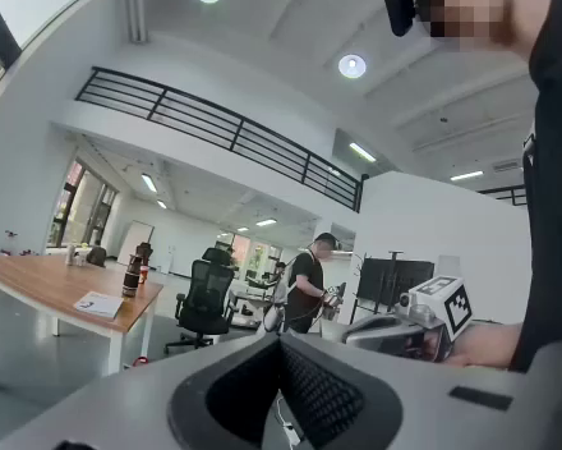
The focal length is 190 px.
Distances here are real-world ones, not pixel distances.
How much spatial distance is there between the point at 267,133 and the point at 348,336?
13.068 feet

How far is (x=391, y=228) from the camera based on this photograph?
3.32m

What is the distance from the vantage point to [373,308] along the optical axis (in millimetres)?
2731

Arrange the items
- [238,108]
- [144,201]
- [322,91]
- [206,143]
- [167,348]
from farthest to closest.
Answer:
[144,201] > [322,91] > [238,108] > [206,143] > [167,348]

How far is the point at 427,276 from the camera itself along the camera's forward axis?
2.23 metres

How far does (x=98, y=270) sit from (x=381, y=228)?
164.16 inches

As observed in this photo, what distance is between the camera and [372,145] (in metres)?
4.73

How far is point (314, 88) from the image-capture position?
4.05 metres

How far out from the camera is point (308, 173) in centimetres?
401.2

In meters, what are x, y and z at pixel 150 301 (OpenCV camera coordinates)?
(-0.818, 0.468, 1.008)

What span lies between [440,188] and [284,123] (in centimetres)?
324.6

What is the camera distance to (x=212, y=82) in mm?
3302

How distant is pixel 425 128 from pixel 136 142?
6.95 m

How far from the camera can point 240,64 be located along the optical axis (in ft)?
11.61

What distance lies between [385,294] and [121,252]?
7.80 meters

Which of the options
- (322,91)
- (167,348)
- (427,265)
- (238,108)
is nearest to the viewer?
(167,348)

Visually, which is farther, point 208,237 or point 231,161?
point 208,237

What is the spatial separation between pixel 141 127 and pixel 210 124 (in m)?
1.17

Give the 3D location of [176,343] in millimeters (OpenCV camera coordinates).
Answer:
(-1124, 1271, 1710)

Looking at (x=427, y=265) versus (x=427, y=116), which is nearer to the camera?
(x=427, y=265)

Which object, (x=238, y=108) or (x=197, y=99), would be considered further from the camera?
(x=238, y=108)

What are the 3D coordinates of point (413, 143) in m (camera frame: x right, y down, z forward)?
(4.237, -2.649, 5.334)

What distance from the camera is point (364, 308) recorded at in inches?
112.55
